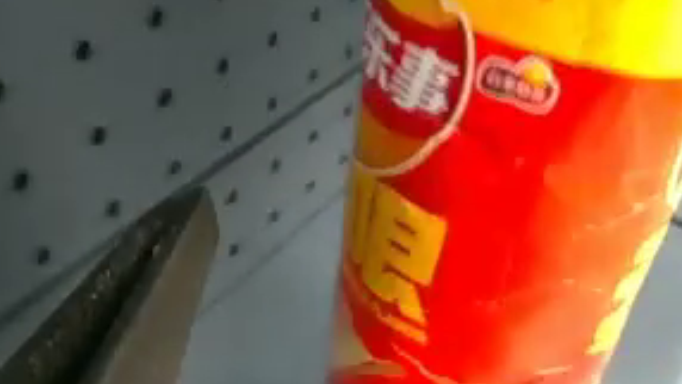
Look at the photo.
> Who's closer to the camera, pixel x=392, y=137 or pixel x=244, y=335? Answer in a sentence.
In the comparison between pixel x=392, y=137 and pixel x=244, y=335, the closer to the camera is pixel x=392, y=137.
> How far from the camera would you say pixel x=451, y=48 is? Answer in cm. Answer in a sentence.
Seen from the camera, pixel x=451, y=48 lies at a depth of 11.2 cm.
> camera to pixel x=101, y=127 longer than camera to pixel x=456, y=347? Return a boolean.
True
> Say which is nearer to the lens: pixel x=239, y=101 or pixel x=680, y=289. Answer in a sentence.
Of pixel x=239, y=101 and pixel x=680, y=289, the camera is closer to pixel x=239, y=101.
